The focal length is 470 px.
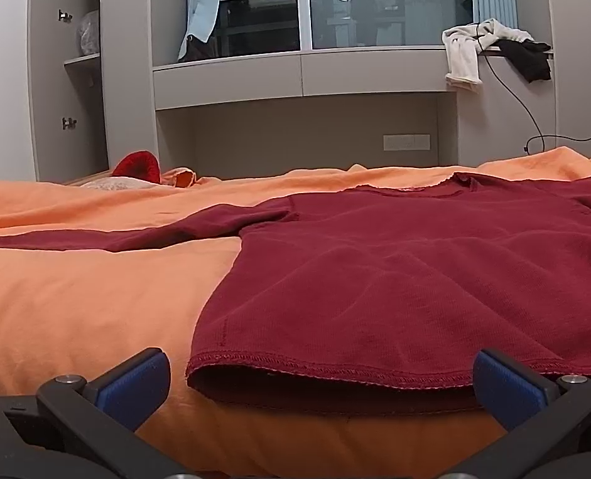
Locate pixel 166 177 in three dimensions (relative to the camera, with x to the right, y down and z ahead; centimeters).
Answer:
(-46.1, -22.2, 163.0)

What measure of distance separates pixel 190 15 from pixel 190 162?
84.0 centimetres

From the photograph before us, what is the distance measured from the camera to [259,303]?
0.971ft

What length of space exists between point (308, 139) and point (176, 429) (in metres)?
2.48

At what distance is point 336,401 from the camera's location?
0.24 m

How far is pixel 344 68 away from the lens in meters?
2.00

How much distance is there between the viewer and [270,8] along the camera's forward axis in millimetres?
2669

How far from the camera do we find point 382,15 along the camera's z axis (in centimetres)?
268.8

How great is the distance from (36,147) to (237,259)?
2096mm

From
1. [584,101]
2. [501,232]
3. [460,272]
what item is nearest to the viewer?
[460,272]

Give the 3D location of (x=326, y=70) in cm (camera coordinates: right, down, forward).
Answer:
(13.2, -76.0, 201.8)

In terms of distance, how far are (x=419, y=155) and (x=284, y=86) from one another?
0.93 m

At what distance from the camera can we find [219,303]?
306 mm

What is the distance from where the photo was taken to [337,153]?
2633 millimetres

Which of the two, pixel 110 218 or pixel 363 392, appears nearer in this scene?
pixel 363 392

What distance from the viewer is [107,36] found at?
6.782 feet

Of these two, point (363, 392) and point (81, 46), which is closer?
point (363, 392)

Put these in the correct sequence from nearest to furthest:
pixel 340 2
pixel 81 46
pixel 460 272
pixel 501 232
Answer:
pixel 460 272, pixel 501 232, pixel 81 46, pixel 340 2

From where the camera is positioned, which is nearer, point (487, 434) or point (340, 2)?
point (487, 434)

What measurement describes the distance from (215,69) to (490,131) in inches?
51.05

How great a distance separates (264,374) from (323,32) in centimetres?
282.9

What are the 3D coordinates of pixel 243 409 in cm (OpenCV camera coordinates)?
(-2.9, 9.4, 24.9)

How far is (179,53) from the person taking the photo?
7.698 feet
